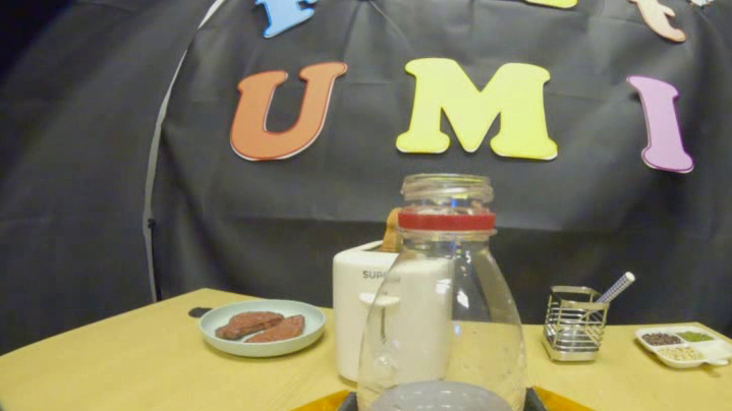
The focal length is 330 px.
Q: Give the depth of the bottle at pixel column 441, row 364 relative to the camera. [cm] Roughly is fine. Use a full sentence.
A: Relative to the camera, the bottle at pixel column 441, row 364 sits at a depth of 9cm.
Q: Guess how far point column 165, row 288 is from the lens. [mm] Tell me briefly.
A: Point column 165, row 288 lies at roughly 851mm from the camera.
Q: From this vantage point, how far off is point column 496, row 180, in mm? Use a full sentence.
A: In camera coordinates, point column 496, row 180 has a depth of 638mm.
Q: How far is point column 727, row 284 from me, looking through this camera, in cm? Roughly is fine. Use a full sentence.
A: Looking through the camera, point column 727, row 284 is about 43cm away.
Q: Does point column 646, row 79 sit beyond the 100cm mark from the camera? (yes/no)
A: no
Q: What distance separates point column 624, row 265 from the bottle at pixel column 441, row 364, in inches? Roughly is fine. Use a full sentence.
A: Measured point to point, point column 624, row 265 and the bottle at pixel column 441, row 364 are 27in apart.
